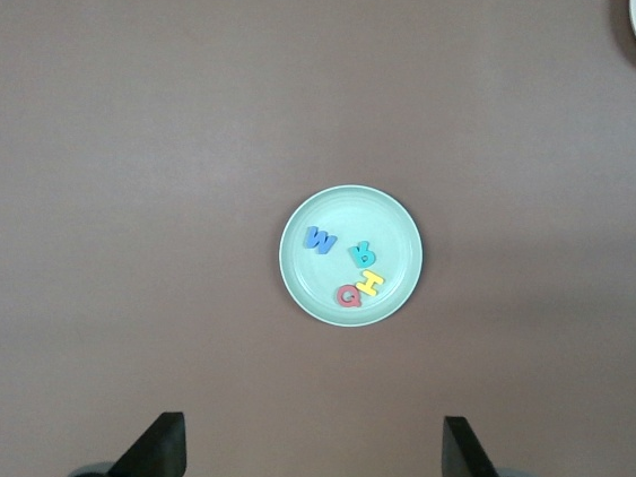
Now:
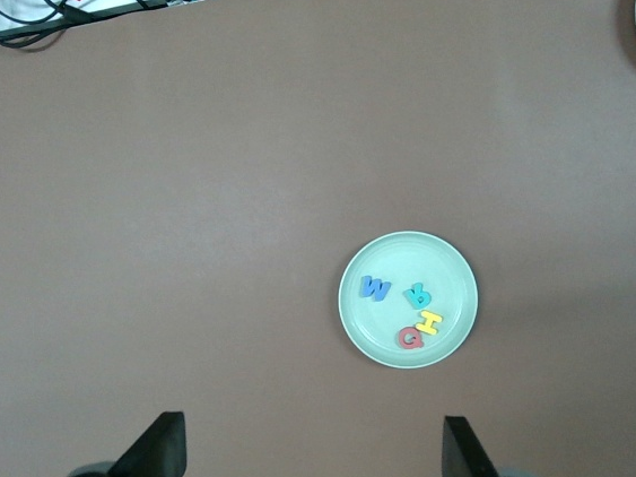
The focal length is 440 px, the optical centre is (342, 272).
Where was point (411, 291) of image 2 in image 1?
[356, 248]
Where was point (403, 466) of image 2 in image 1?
[325, 420]
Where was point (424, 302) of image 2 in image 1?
[367, 261]
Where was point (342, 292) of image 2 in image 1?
[285, 239]
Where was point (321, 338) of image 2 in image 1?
[258, 284]
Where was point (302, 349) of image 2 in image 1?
[237, 293]
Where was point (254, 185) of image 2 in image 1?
[207, 113]
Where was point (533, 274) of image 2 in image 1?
[482, 249]
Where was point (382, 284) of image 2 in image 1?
[327, 237]
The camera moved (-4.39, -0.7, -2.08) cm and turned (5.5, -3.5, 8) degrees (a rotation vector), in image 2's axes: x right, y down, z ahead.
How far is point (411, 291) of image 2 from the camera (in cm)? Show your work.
Same point in image 1: (356, 248)
Lens distortion: small
With the camera's turn undone = (356, 248) rotated by (-5.5, 3.5, -8) degrees = (382, 287)
Disparity in x = 382 - 411 = -29 px
Pixels from centre = 382 - 342 = 40 px
Depth = (focal length * move right - pixels from centre * move ahead) / disparity = (440 * (-4.39) - 40 * (-2.08)) / (-29) = (-1931.6 - (-83.2)) / (-29) = -1848.4 / (-29) = 63.7 cm
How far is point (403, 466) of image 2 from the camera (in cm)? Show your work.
Same point in image 1: (325, 420)
Lens distortion: small
With the camera's turn undone = (325, 420) rotated by (-5.5, 3.5, -8) degrees = (376, 468)
Disparity in x = 376 - 403 = -27 px
Pixels from centre = 376 - 342 = 34 px
Depth = (focal length * move right - pixels from centre * move ahead) / disparity = (440 * (-4.39) - 34 * (-2.08)) / (-27) = (-1931.6 - (-70.72)) / (-27) = -1860.88 / (-27) = 68.9 cm
